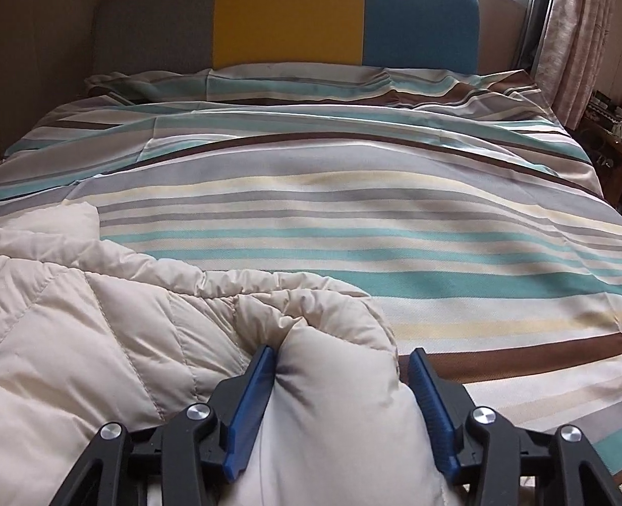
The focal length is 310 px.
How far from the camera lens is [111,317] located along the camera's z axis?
0.384ft

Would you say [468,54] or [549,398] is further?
[468,54]

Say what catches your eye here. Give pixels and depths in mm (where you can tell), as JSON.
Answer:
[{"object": "bed", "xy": [440, 224], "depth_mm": 188}, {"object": "jacket", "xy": [62, 346]}]

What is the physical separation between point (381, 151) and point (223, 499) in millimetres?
254

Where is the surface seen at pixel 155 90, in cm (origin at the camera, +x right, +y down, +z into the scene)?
(-37.5, -38.8, 59.9)

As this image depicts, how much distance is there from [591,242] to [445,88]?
0.617m

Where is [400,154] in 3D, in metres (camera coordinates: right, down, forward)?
(0.074, -0.085, 0.247)

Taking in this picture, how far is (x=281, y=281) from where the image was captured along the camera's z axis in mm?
141

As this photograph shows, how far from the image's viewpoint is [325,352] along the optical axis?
106mm

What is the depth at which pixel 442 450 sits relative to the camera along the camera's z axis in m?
0.066

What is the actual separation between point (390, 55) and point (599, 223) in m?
0.689

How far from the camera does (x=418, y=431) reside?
80 mm

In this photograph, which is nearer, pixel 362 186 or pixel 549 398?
pixel 549 398

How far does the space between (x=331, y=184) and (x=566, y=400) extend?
0.197 metres

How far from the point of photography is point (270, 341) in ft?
0.398

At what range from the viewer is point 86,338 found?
0.336 feet

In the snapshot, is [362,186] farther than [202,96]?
No

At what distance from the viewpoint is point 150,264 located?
0.146 metres
